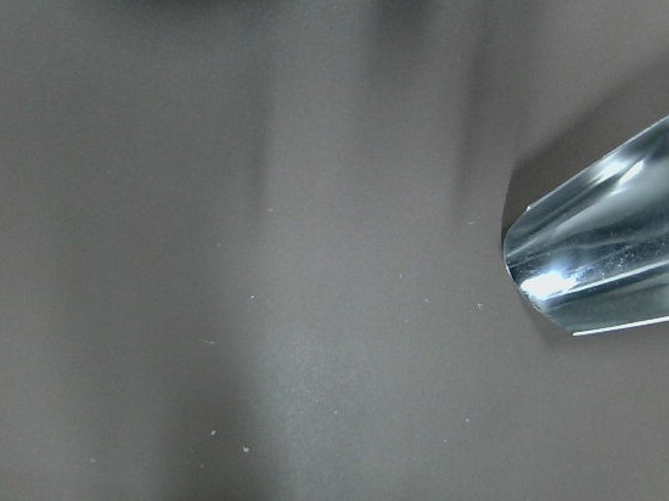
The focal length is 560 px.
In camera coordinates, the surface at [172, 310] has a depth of 285 mm.
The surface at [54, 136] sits 268 mm from the camera.
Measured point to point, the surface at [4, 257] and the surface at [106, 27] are 122 mm apart.
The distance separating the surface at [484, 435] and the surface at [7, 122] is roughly 287 mm.
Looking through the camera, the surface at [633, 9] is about 264 mm away.
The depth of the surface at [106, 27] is 259 mm.
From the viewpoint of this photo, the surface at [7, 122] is 266 mm away.
